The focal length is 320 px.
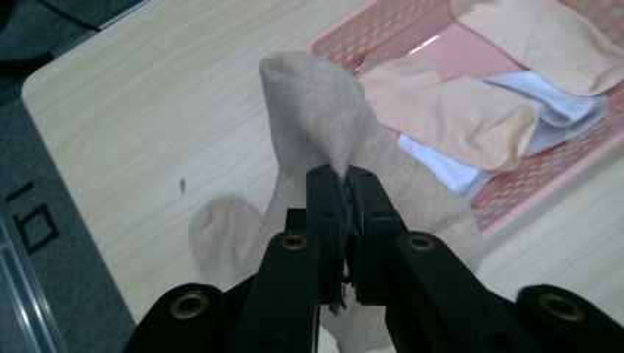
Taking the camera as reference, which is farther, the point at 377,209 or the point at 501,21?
the point at 501,21

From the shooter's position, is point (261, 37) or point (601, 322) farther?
point (261, 37)

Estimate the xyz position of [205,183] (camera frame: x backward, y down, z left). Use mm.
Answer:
(-342, 7, 114)

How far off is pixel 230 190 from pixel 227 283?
0.10 m

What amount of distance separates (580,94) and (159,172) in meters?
0.44

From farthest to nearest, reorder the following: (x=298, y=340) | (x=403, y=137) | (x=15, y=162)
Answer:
(x=15, y=162) → (x=403, y=137) → (x=298, y=340)

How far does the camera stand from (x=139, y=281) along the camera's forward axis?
12.95 inches

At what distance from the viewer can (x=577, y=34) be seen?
33.4cm

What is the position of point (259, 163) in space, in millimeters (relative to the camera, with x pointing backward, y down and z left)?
(-341, -14, 56)

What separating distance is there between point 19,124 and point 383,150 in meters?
1.40

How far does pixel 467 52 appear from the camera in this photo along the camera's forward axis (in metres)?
0.35

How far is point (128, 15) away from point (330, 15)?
243mm

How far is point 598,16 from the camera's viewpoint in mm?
321

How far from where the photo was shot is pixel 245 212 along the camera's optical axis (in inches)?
13.08

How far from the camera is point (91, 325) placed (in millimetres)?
960

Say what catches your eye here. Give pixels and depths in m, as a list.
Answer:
- sock (324,124): 0.118 m
- basket (383,30): 0.322 m
- white cloth (546,119): 0.305 m

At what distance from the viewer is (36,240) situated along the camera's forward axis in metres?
1.02

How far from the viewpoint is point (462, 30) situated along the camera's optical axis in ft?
1.15
